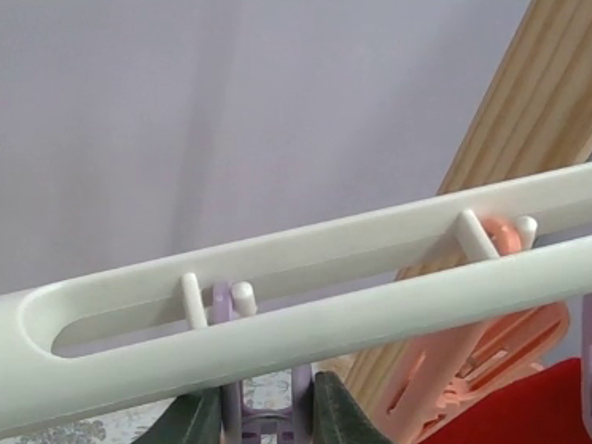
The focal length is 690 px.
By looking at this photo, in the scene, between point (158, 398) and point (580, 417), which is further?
point (580, 417)

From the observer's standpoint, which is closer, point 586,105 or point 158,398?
point 158,398

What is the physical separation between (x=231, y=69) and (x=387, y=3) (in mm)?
135

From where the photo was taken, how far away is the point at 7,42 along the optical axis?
0.415 metres

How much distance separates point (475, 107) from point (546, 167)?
435 millimetres

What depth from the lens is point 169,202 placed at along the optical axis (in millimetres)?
567

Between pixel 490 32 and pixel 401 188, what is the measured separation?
176 millimetres

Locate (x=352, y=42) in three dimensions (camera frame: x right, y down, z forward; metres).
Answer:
(0.044, -0.140, 0.555)

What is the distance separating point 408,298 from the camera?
119mm

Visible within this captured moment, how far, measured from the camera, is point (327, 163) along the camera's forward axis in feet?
2.087

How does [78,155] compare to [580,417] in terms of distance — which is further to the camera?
[78,155]

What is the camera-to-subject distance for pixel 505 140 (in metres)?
0.289

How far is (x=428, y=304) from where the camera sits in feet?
0.389

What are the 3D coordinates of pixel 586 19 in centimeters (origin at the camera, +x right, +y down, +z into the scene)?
(10.2, -7.1, 25.1)

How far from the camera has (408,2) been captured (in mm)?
559

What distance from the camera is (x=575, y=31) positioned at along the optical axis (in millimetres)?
255

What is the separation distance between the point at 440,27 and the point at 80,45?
0.304 metres

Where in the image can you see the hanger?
(492,245)

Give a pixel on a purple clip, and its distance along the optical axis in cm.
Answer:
(266, 438), 13.6 cm
